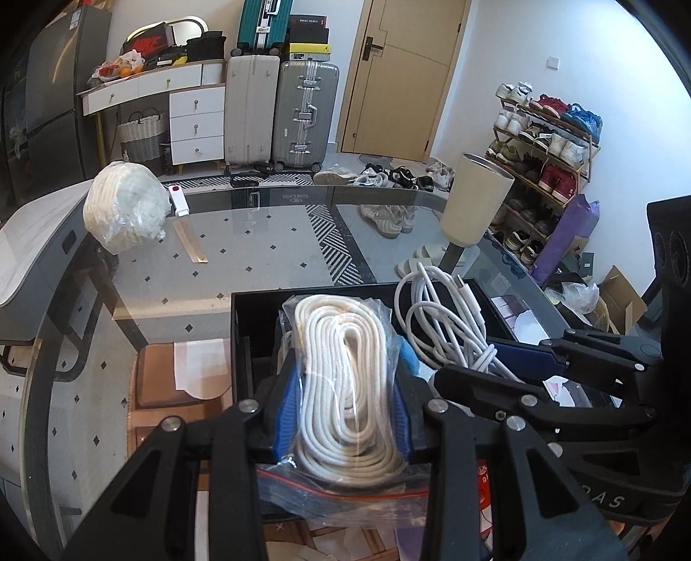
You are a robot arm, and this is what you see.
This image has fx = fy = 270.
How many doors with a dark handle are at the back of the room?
There is one door with a dark handle at the back.

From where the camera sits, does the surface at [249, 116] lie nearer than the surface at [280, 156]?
yes

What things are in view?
In view are a bagged cord, a white cable, a black box, a glass table, a cream cup, suitcases, a shoe rack, a door, drawers and a black gripper.

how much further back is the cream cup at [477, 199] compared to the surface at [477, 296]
0.13 m

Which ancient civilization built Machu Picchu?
The Inca

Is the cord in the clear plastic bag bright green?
No, the cord in the clear plastic bag is white.

